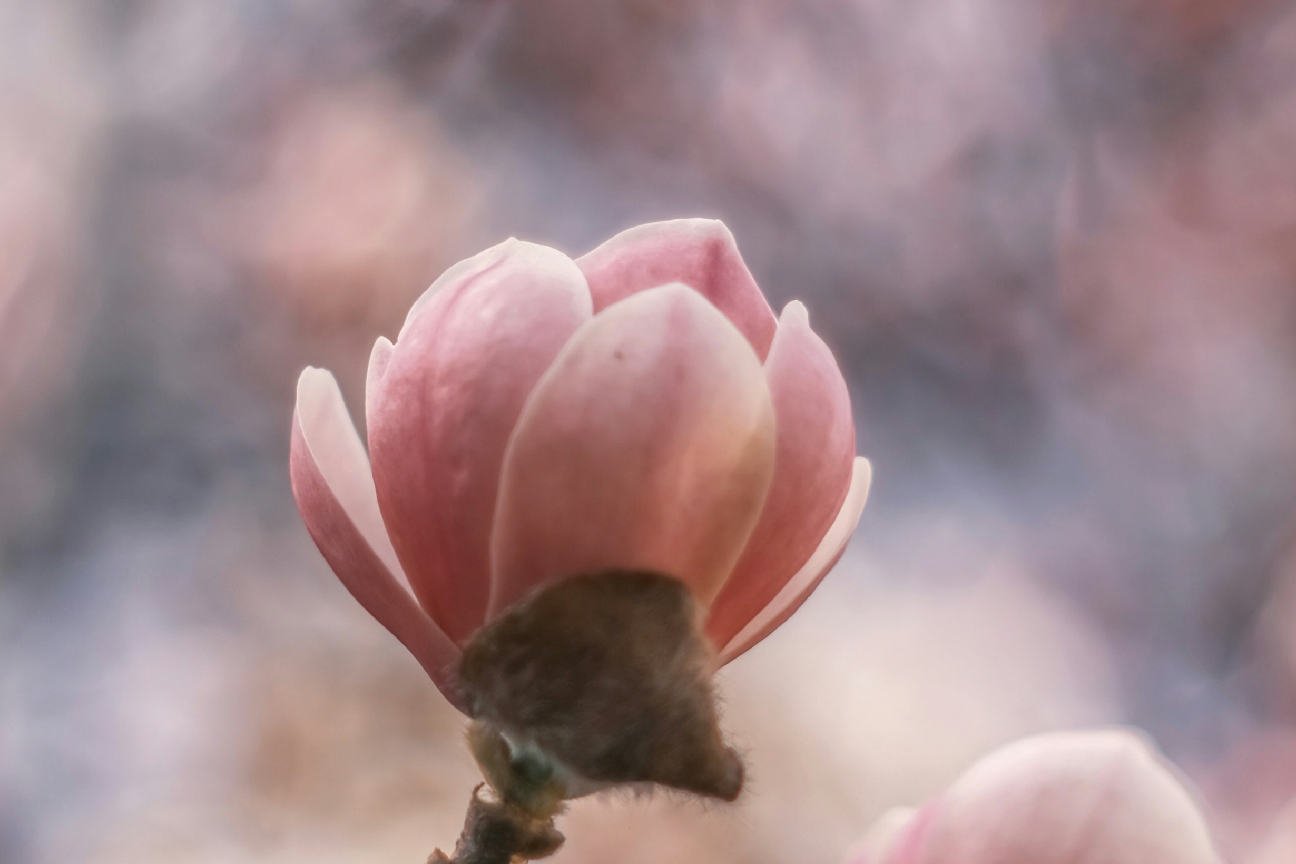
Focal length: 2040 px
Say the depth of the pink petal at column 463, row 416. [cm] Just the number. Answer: 22.0
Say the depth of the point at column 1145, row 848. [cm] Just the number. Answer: 26.8
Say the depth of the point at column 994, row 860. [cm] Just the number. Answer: 27.4
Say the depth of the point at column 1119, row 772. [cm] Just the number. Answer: 27.5
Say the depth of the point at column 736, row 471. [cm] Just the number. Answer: 21.6
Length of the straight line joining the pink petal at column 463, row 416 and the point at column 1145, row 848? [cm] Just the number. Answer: 11.2
